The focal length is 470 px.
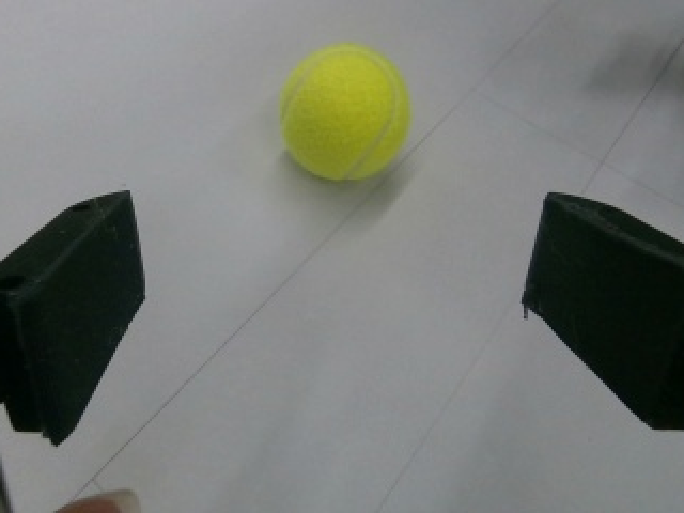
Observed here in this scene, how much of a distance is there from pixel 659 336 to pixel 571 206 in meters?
0.03

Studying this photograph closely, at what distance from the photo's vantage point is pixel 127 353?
0.638ft

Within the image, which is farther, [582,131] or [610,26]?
[610,26]

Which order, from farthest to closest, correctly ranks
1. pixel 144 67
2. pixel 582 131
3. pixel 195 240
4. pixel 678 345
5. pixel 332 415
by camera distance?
1. pixel 582 131
2. pixel 144 67
3. pixel 195 240
4. pixel 332 415
5. pixel 678 345

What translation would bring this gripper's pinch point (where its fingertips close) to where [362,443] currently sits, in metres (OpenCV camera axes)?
(0.012, 0.081, 0.083)

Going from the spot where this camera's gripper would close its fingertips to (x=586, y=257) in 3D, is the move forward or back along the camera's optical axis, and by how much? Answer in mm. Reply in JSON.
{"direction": "back", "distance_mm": 22}

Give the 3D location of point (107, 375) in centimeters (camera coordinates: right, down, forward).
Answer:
(-9.9, 5.0, 18.9)

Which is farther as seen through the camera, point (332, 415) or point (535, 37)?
point (535, 37)

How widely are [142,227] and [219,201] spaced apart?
0.135 feet

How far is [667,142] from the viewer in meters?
0.32

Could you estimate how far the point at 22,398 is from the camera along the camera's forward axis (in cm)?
6.7

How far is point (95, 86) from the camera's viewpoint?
27.4 centimetres

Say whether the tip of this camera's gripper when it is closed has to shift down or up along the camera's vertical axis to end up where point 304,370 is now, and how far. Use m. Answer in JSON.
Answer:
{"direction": "down", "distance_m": 0.055}

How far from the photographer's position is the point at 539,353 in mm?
224

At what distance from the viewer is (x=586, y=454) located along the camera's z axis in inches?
8.00

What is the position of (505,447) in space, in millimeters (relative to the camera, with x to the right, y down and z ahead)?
(68, 80, 199)

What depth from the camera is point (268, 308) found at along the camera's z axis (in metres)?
0.22

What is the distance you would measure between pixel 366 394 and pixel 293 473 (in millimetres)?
44

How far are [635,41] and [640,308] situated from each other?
38.4cm

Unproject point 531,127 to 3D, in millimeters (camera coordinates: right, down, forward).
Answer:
(120, -83, 306)

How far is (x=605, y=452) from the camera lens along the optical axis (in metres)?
0.20

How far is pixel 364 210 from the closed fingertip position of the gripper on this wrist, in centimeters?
14.7

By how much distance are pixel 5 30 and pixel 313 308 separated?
0.28 meters

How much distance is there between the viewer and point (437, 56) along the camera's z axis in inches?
13.01

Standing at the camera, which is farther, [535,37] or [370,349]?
[535,37]

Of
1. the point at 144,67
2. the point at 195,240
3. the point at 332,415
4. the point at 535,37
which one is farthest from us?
the point at 535,37

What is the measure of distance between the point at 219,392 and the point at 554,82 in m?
0.30
